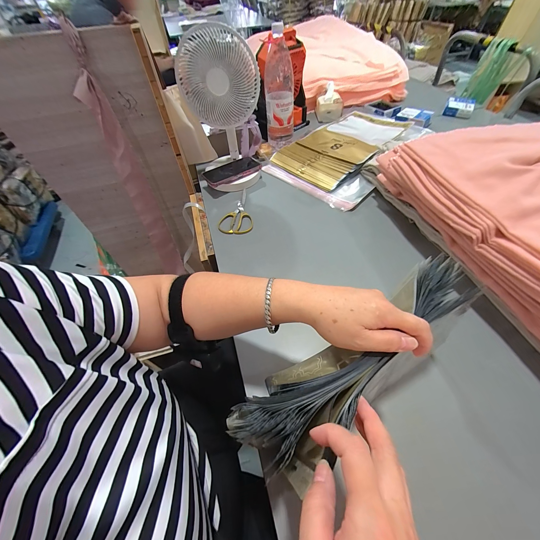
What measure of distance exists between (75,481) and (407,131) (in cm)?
109.5

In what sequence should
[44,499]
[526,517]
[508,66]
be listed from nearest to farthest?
[44,499]
[526,517]
[508,66]

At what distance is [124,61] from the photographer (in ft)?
1.603

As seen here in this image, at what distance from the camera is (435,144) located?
50.4 cm

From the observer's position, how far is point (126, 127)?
58.5 centimetres

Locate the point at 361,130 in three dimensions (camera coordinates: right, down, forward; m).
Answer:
(0.333, -0.507, 0.859)

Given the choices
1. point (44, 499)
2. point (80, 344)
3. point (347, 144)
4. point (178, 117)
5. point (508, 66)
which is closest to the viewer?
point (44, 499)

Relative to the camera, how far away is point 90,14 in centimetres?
107.5

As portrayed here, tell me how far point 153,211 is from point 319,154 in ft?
1.784

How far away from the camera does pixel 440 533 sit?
0.286 meters

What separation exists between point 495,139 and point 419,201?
0.558ft

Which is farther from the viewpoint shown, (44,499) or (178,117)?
(178,117)

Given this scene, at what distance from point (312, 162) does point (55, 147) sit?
0.673 m

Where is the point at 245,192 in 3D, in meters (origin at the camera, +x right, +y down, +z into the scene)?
(-0.073, -0.225, 0.693)

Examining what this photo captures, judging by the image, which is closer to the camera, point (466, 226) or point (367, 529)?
point (367, 529)

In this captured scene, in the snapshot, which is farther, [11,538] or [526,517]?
[526,517]

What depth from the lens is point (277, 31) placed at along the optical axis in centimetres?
65.3

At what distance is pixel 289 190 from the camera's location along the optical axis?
0.687m

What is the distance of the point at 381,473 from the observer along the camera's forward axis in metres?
0.157

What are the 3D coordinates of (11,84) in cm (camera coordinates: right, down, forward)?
(-51.8, -37.2, 47.5)

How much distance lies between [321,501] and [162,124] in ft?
2.345

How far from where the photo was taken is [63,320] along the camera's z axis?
0.689 feet

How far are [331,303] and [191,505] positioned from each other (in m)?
0.231
